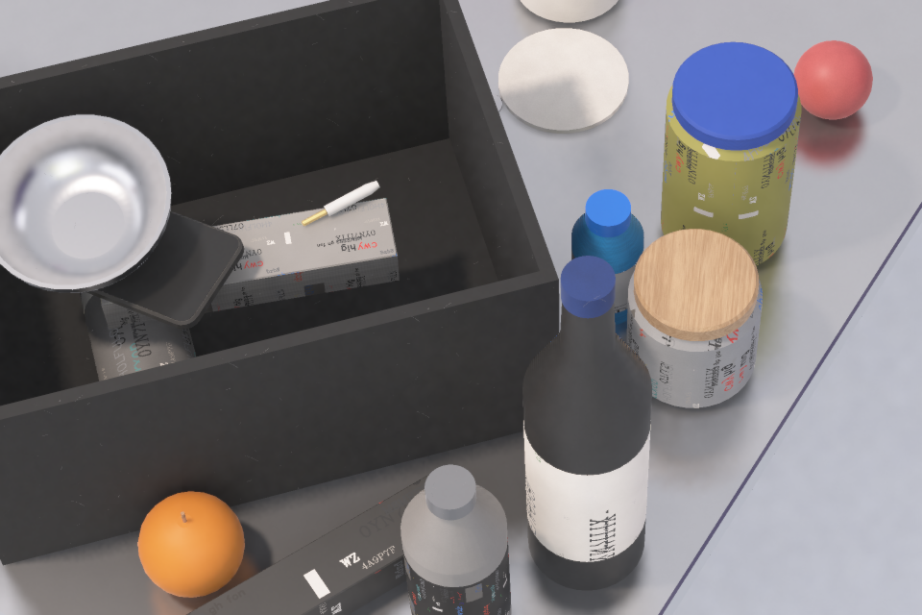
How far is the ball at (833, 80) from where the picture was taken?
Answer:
5.6 ft.
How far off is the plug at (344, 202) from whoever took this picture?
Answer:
5.2 ft.
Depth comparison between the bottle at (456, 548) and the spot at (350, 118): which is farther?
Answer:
The spot at (350, 118).
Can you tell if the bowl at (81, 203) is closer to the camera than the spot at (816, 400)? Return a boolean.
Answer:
True
